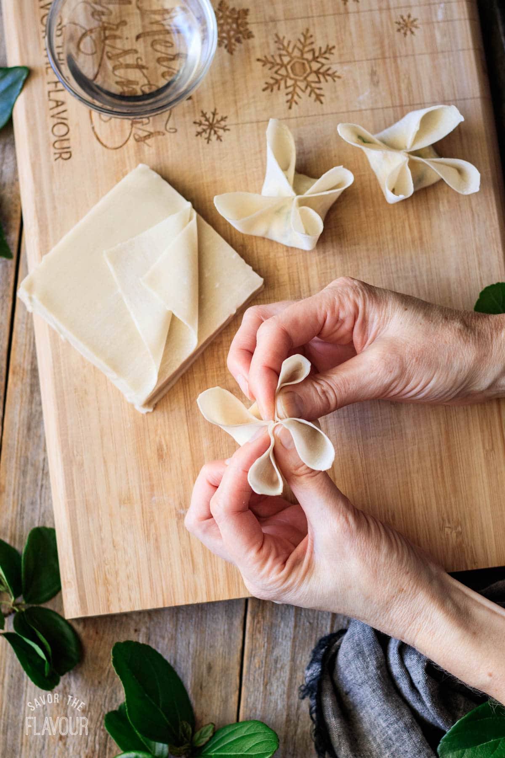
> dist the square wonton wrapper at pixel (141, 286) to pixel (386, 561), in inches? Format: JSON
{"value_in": 7.2}
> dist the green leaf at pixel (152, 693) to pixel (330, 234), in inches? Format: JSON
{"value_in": 10.3}
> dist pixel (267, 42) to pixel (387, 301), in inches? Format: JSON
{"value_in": 6.4}
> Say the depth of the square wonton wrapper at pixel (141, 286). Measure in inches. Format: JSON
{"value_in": 19.1}
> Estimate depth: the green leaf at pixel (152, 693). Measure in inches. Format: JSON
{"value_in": 19.6}
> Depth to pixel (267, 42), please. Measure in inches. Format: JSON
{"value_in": 19.9}
